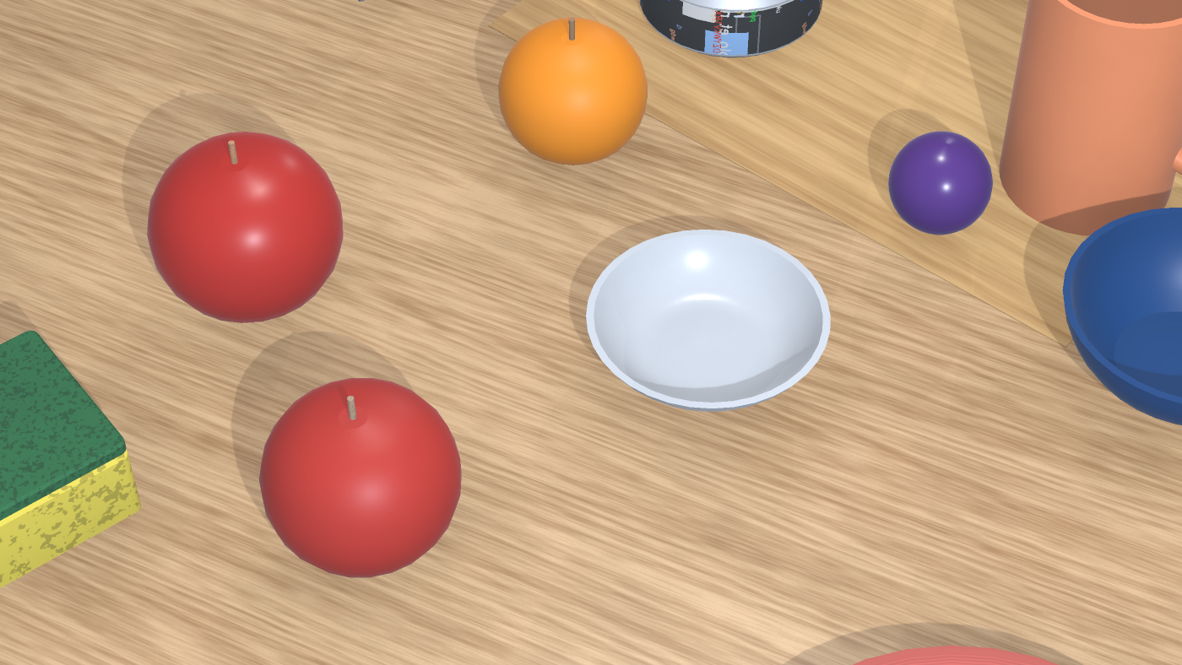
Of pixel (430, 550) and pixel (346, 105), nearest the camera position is pixel (430, 550).
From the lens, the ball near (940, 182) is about 88.9 centimetres away.
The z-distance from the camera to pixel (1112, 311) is 87.7 centimetres.
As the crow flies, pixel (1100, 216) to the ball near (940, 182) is 7.4 centimetres.
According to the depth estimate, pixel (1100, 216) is 91.0 centimetres from the camera.
